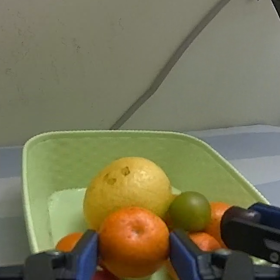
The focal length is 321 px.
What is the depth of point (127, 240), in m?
0.14
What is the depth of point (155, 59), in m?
0.38
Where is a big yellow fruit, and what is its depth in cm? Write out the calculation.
Location: (127, 192)
Opposite edges: (84, 199), (170, 181)
Size in pixels = √((170 − 84)² + (199 − 181)²) = 88 px
Real size ≈ 6.2 cm
Depth = focal length × real size / size in pixels = 321 × 6.2 / 88 = 22.6 cm
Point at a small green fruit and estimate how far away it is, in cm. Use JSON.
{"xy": [190, 211], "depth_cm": 21.2}
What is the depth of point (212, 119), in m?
0.48
